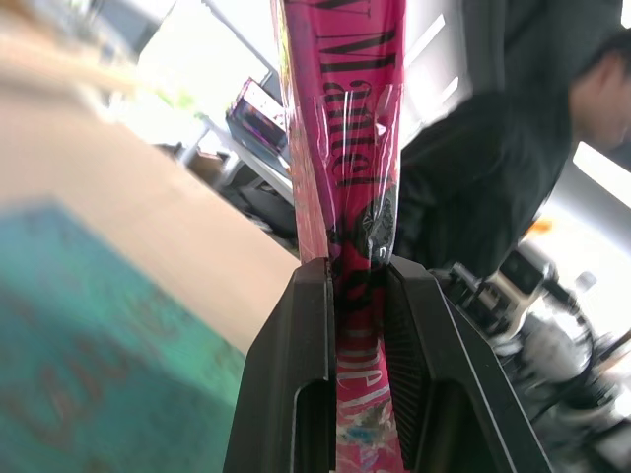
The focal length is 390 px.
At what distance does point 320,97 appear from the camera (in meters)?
0.076

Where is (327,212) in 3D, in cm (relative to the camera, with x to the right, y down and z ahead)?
(0.3, -0.6, 8.0)

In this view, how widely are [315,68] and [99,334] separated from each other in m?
0.232

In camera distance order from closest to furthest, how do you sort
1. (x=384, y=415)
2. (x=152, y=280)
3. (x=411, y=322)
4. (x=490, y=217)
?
(x=411, y=322) → (x=384, y=415) → (x=152, y=280) → (x=490, y=217)

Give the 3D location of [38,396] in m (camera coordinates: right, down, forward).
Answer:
(-0.131, 0.075, 0.185)

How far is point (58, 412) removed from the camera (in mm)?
185

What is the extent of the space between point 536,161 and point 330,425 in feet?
3.244

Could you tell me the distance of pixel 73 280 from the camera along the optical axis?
265 mm

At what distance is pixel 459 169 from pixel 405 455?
34.64 inches

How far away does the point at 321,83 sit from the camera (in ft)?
0.246

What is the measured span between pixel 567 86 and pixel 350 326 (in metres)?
1.062

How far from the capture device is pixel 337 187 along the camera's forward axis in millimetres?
78

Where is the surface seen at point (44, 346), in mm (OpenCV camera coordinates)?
(-144, 57, 209)

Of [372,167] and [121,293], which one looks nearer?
[372,167]

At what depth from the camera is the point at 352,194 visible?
0.078m

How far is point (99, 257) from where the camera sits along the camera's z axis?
0.306 m

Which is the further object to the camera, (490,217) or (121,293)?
(490,217)

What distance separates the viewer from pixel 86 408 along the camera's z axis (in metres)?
0.195

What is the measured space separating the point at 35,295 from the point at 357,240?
235 millimetres

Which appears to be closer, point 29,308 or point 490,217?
point 29,308

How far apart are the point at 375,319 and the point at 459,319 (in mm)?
22

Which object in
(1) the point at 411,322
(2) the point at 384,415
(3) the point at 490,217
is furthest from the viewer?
(3) the point at 490,217

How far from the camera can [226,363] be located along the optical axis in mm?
298
